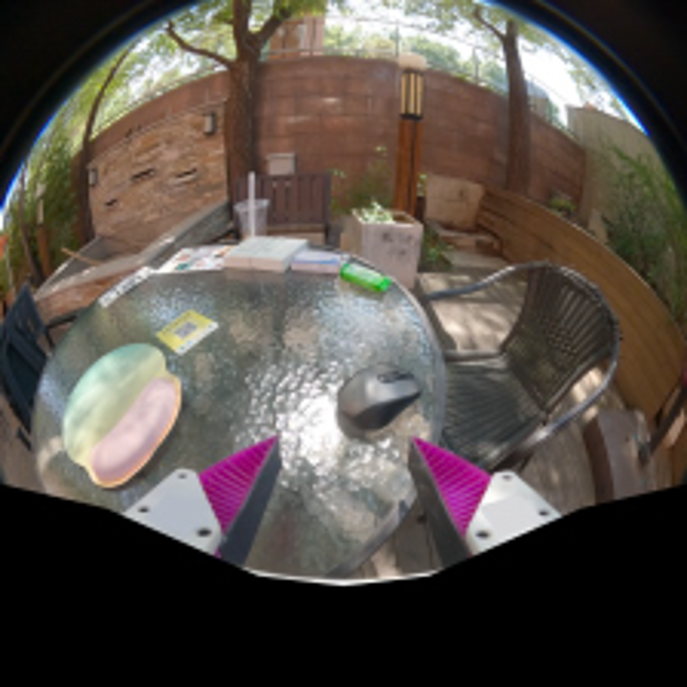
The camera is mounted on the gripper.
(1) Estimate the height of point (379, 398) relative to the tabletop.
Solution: It's 0.031 m up.
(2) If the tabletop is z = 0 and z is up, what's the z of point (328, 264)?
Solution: Its height is 0.017 m.
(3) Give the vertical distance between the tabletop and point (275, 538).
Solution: Its height is 0.000 m.
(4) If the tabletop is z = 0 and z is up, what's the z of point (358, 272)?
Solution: Its height is 0.018 m.
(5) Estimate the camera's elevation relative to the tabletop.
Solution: The camera is at 0.235 m.
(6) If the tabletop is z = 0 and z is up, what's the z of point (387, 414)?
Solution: Its height is 0.017 m.
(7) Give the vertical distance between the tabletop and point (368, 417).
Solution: It's 0.018 m up.
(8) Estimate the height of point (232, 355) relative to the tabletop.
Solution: Its height is 0.000 m.
